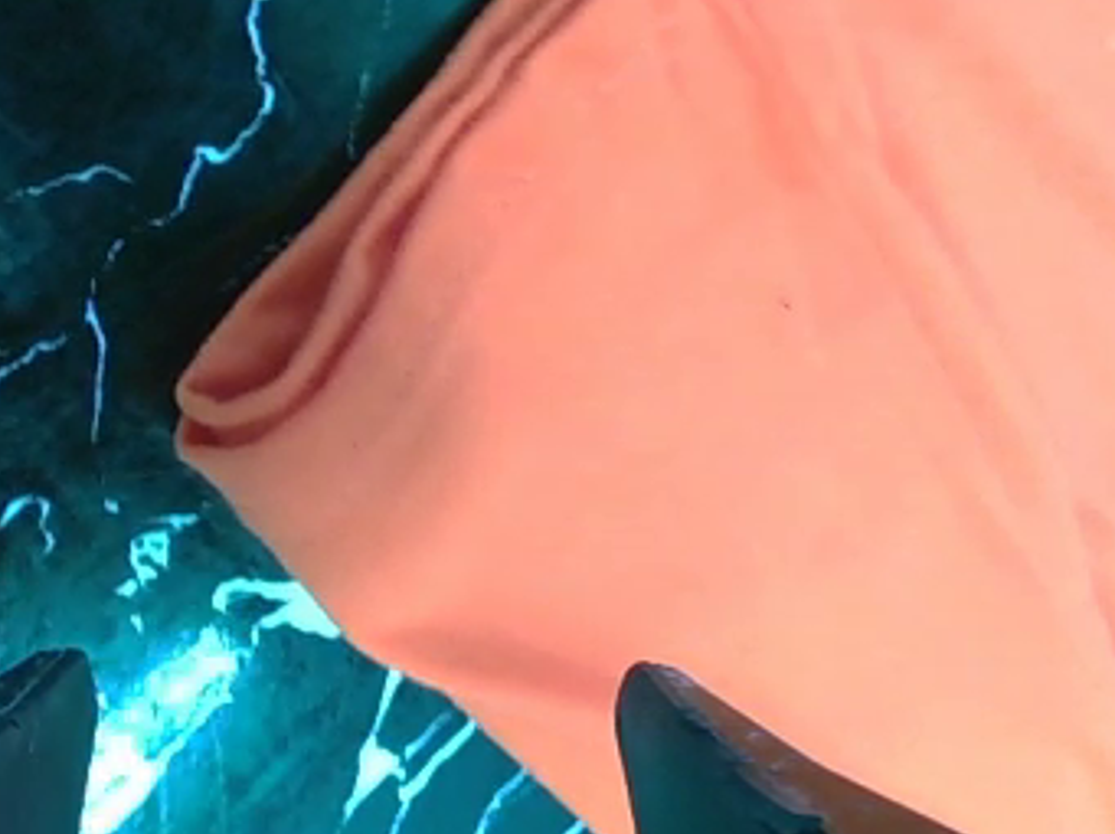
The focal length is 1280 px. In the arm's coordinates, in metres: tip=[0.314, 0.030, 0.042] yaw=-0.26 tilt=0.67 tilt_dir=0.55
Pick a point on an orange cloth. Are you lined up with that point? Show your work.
Orange cloth: at (864, 312)
Spot straight below the gripper: (233, 586)
Gap right in the picture ≈ 0.114 m
Gap up in the picture ≈ 0.028 m
Picture right, in the arm's axes = (cos(yaw), sin(yaw)) = (cos(-0.26), sin(-0.26)) = (0.966, -0.257)
Picture up, in the arm's axes = (-sin(yaw), cos(yaw)) = (0.257, 0.966)
Move = gap right · picture right + gap up · picture up = 0.114 · (0.966, -0.257) + 0.028 · (0.257, 0.966) = (0.117, -0.002) m
New position = tip + move = (0.314, 0.030) + (0.117, -0.002) = (0.431, 0.028) m
Length of the move = √(0.117² + (-0.002)²) = 0.117 m
Lined up (within 0.02 m)? 0.117 ≥ 0.02, so no
